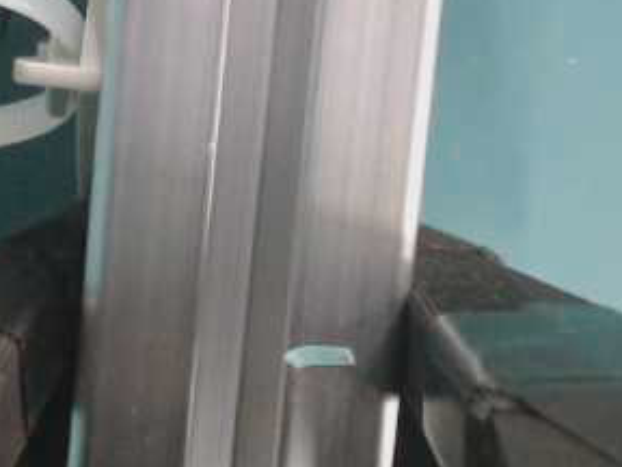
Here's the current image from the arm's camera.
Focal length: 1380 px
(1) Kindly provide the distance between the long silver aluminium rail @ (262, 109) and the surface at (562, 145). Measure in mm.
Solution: 83
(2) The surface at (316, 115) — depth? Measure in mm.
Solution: 111
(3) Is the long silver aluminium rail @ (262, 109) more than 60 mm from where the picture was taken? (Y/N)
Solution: Y.
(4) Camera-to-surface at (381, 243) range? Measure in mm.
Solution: 114
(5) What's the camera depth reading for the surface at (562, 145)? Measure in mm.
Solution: 185
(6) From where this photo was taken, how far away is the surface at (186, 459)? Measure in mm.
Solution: 114
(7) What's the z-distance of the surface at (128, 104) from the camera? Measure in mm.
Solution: 109
